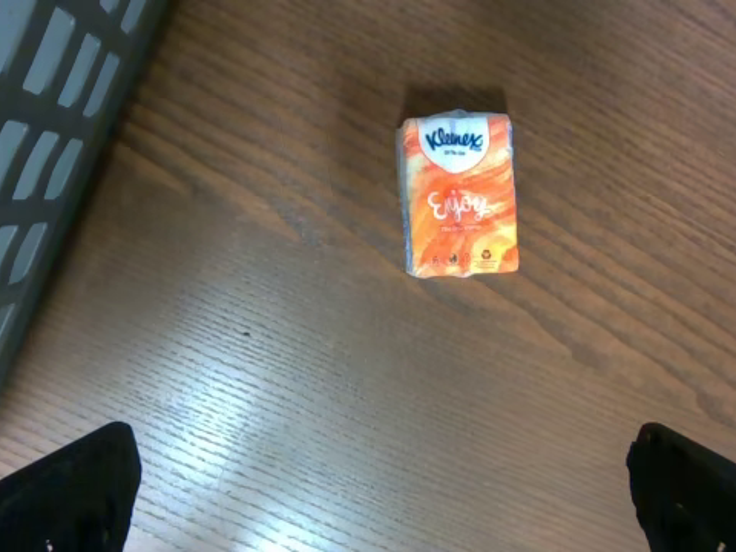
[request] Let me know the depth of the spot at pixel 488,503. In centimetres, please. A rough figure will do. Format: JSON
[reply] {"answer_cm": 28}
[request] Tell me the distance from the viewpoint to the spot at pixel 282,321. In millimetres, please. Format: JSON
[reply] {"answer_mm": 259}
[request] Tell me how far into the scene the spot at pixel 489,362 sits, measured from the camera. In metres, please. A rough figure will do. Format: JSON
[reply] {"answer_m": 0.27}
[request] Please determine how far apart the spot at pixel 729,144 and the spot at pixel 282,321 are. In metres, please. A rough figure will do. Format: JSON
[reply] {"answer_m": 0.26}
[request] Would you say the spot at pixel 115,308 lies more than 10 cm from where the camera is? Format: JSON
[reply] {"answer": true}
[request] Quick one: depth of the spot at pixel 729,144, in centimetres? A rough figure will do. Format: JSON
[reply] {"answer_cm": 26}
